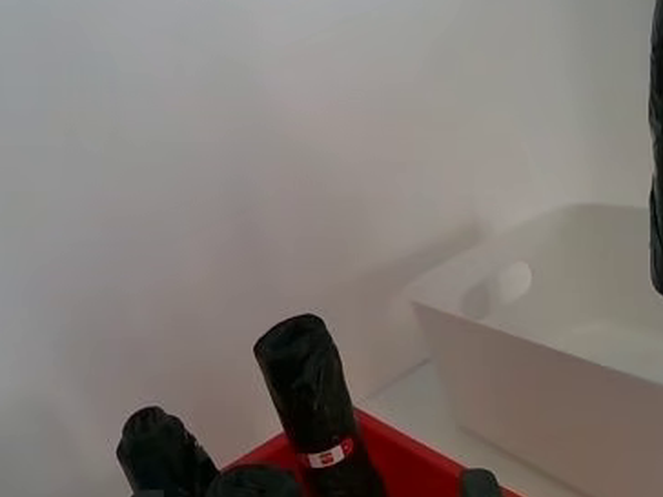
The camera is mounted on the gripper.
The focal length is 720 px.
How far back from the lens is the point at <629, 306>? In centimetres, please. 60.4 cm.
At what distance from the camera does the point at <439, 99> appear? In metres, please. 0.628 m.
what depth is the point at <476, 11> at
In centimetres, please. 63.4 cm.
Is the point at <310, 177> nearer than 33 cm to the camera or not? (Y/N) N.
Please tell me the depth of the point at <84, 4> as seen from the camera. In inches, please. 18.2 in.
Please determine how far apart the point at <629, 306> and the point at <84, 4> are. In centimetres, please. 47.7 cm.
